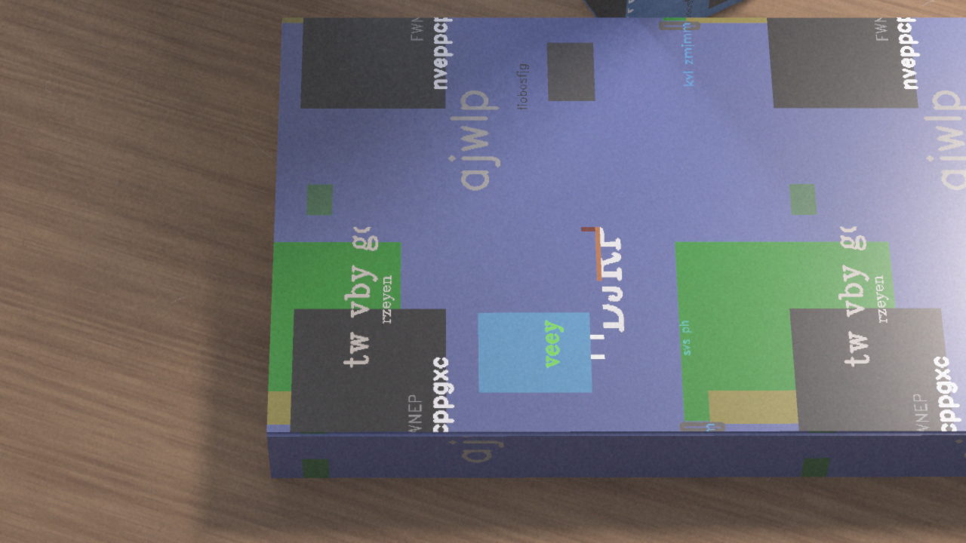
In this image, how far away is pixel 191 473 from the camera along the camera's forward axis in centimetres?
92.6

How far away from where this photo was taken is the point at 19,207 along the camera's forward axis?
0.982m

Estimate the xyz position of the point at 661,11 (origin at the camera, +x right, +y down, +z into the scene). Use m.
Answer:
(0.062, -0.090, 1.009)

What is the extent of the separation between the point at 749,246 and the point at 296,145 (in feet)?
0.500

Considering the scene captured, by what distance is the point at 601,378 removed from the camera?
0.915m

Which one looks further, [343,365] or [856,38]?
[856,38]

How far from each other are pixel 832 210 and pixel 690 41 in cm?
8.1

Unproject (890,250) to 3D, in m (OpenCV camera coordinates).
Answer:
(0.131, -0.007, 0.943)

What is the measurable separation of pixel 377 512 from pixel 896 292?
0.180 metres

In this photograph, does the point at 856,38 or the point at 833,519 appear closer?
the point at 833,519

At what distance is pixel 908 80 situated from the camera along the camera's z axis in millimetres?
981

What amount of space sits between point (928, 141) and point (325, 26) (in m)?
0.206

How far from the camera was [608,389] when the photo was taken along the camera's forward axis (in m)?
0.913

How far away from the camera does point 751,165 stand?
3.152 feet

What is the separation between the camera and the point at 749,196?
0.954 m

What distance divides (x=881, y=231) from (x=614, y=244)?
0.284 ft

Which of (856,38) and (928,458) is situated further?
(856,38)

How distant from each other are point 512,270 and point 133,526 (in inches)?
5.71

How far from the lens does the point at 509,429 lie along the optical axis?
90.5cm

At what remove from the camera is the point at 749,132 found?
96.8 cm

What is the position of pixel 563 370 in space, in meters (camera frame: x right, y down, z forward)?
(0.025, 0.031, 0.917)
